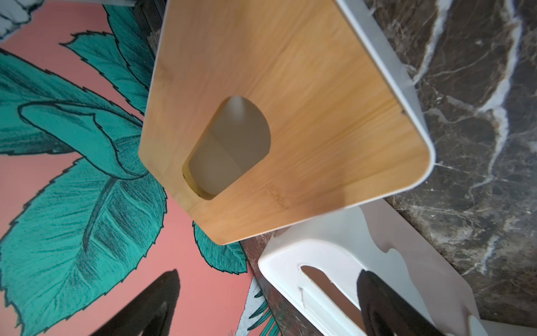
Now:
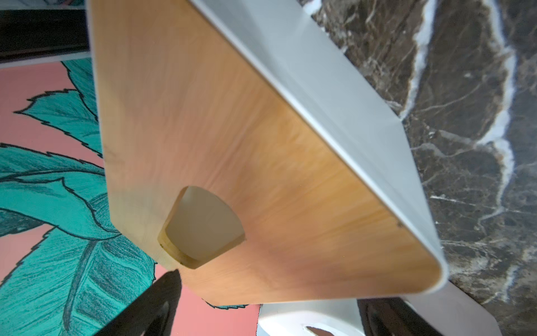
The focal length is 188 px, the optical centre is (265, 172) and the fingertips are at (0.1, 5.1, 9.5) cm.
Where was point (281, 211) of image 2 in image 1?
[308, 114]
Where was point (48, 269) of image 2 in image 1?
[74, 193]
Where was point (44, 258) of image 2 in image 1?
[72, 182]
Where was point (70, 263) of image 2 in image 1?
[93, 192]
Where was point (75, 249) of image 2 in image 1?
[98, 182]
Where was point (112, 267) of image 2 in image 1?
[127, 206]
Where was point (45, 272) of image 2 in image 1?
[71, 195]
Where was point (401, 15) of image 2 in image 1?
out of view
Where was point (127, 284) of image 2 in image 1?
[138, 224]
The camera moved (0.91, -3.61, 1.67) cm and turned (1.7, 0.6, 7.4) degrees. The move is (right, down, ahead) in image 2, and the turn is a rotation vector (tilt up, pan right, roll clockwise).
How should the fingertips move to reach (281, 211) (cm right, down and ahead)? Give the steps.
Same point in image 1: (308, 114)
Lens distortion: small, but non-square pixels can throw off triangulation
Depth ≈ 6.6 cm
Right of the camera = (x - centre x) * depth / focal length = (281 - 265) * 6.6 / 188 = 0.6 cm
Down from the camera = (y - centre y) * depth / focal length = (211 - 172) * 6.6 / 188 = 1.4 cm
Offset = (right, down, depth) - fingertips = (0.6, 1.4, 6.6) - (0.1, 5.1, 9.5) = (0.5, -3.7, -2.9) cm
Between the fingers? no
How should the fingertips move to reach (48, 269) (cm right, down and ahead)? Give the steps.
Same point in image 1: (74, 193)
Lens distortion: small, but non-square pixels can throw off triangulation
Depth ≈ 19.0 cm
Right of the camera ≈ -22.0 cm
Down from the camera ≈ 9.1 cm
Offset = (right, down, depth) - fingertips = (-22.0, 9.1, 19.0) - (0.1, 5.1, 9.5) = (-22.1, 4.0, 9.5) cm
Between the fingers? no
